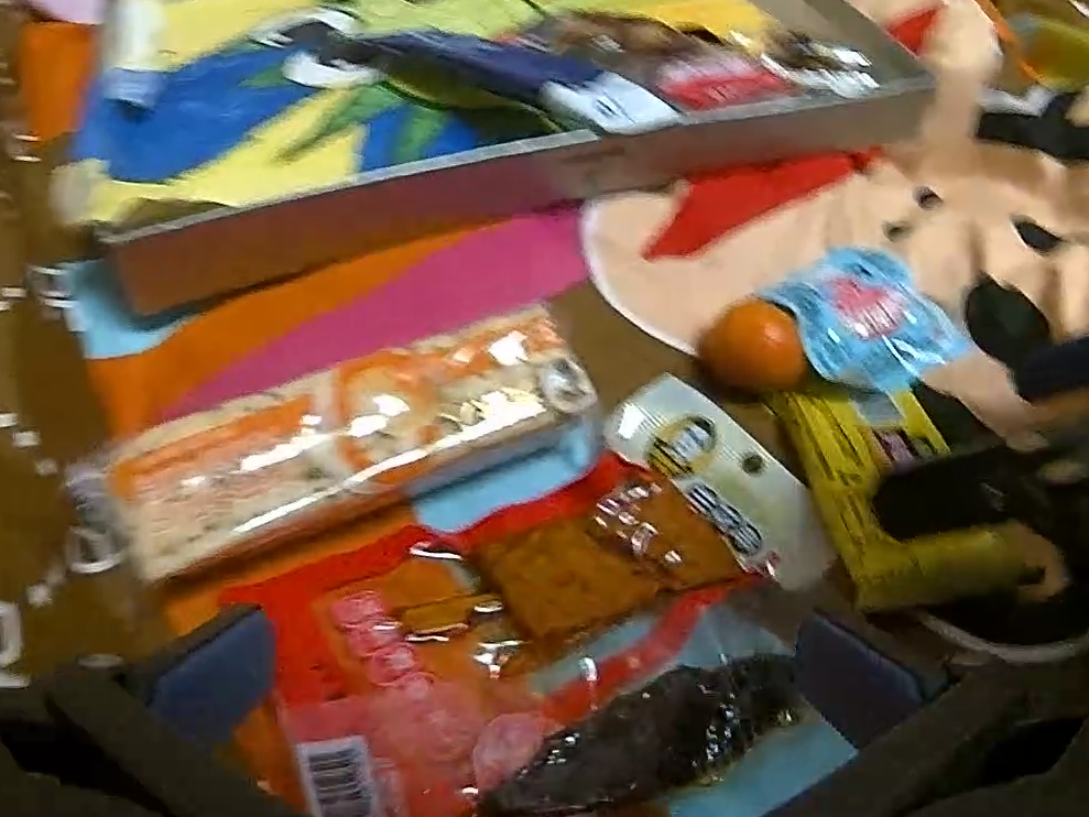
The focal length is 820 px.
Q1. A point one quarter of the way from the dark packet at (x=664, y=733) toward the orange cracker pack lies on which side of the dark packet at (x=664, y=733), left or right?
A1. left

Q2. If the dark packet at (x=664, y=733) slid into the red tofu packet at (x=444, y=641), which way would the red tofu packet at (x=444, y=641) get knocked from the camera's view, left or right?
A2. left

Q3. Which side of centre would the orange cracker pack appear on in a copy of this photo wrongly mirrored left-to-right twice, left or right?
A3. left

